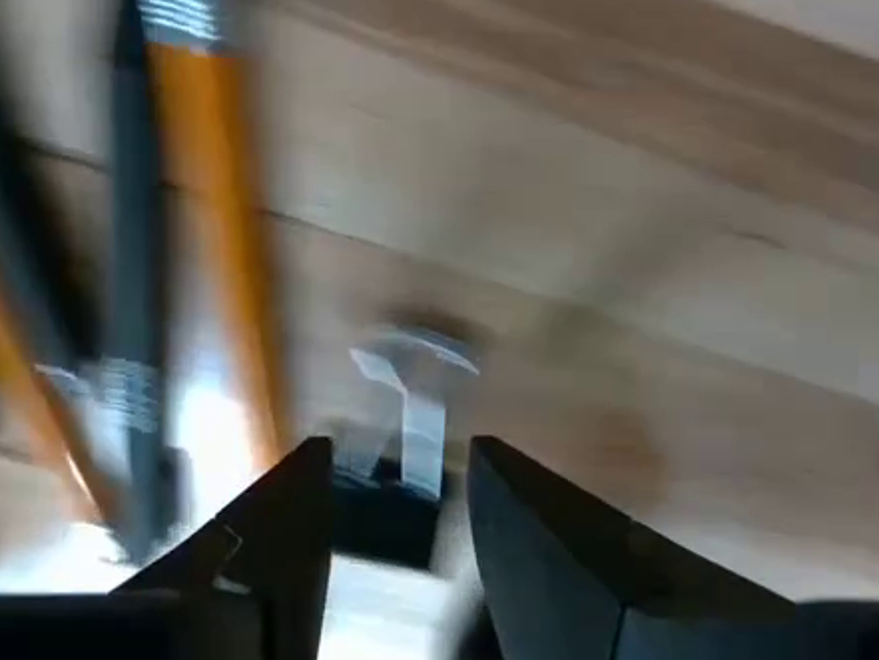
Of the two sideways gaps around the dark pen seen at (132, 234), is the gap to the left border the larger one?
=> no
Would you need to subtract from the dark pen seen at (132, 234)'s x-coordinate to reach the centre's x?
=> no
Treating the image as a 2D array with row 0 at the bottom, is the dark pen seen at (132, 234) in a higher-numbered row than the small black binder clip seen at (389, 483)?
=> yes
